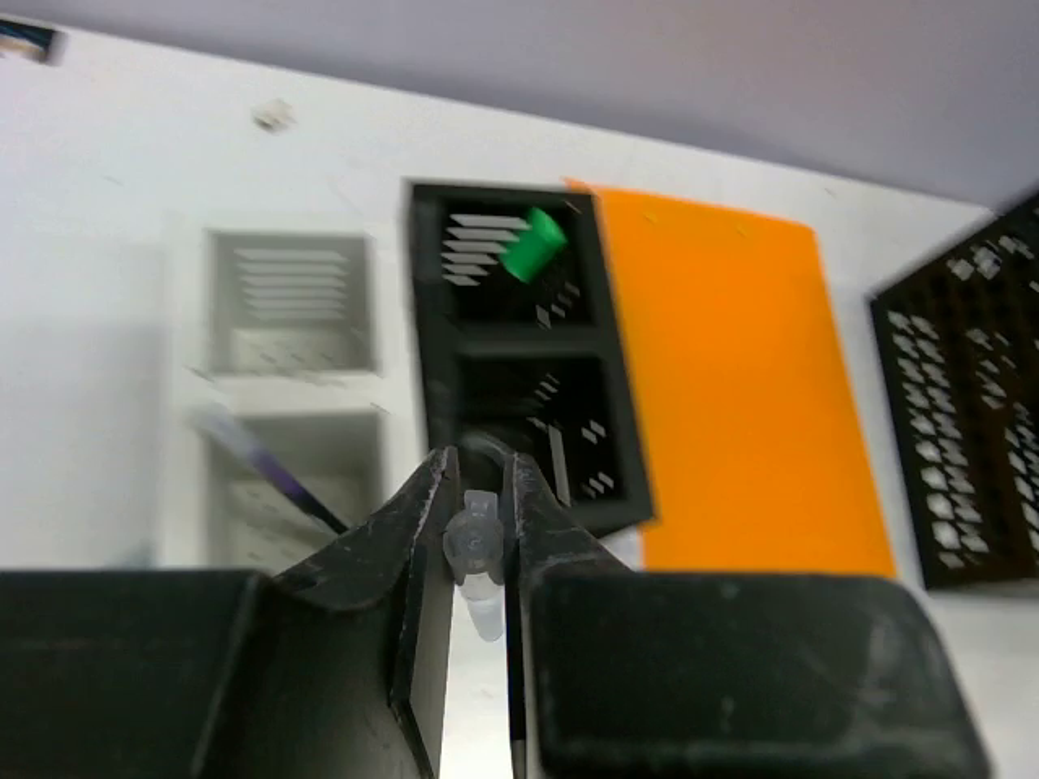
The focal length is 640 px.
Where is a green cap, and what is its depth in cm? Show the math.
Pixel: (539, 244)
Endpoints: (507, 270), (554, 221)
Apparent size = sqrt((554 - 507)**2 + (270 - 221)**2) = 68 px
Actual size ~ 4.0 cm
Depth = focal length * actual size / apparent size = 640 * 4.0 / 68 = 37.6 cm
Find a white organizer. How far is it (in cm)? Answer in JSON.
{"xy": [289, 320], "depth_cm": 36.6}
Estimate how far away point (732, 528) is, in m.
0.45
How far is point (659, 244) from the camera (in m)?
0.53
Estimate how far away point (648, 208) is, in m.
0.54
